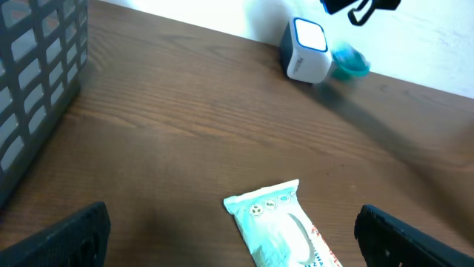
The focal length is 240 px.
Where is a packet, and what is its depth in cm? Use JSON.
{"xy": [285, 242], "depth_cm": 20.5}
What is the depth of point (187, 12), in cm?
52.0
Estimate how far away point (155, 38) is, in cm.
44.6
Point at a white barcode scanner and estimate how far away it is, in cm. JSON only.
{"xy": [305, 54], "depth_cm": 45.6}
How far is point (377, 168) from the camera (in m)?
0.371
